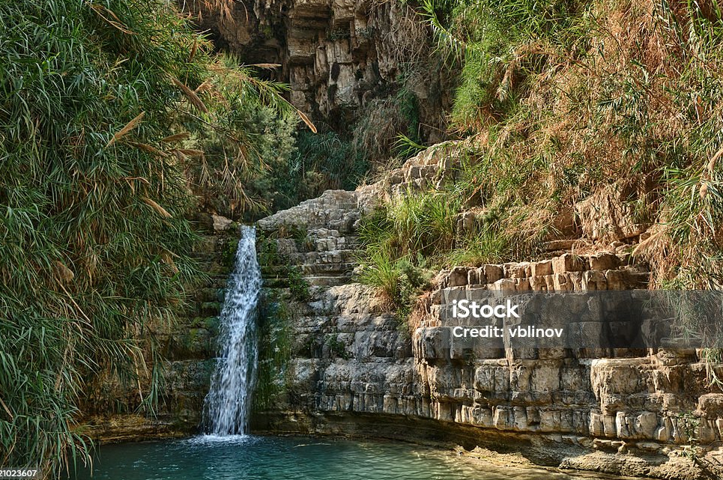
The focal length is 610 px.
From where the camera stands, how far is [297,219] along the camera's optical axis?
10.3 meters

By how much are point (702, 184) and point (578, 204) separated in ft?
7.56

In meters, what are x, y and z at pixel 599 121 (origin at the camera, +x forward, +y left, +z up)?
(6.09, -2.38, 1.18)

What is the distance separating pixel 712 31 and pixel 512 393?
11.7 ft

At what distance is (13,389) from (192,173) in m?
7.08

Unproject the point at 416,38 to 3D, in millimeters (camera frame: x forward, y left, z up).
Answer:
(14062, -1262, 4653)

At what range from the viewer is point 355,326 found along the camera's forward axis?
792cm

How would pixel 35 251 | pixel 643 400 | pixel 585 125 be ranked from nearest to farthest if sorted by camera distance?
pixel 35 251 → pixel 643 400 → pixel 585 125

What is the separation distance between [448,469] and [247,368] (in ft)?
11.8

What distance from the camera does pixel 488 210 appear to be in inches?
310

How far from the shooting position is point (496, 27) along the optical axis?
814 cm

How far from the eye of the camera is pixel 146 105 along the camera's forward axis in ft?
18.4

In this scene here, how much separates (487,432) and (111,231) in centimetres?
405

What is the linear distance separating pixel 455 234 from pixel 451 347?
7.21ft

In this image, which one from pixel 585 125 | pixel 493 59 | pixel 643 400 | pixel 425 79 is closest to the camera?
pixel 643 400

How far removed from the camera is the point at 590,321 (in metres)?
5.67

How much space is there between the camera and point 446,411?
6460 mm

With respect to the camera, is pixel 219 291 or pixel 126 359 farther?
pixel 219 291

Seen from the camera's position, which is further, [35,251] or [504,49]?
[504,49]

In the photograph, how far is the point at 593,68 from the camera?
6762 millimetres

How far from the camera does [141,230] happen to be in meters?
5.47

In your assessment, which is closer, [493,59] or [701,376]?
[701,376]

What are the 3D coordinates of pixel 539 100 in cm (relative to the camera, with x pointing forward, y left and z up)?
(763, -223, 175)
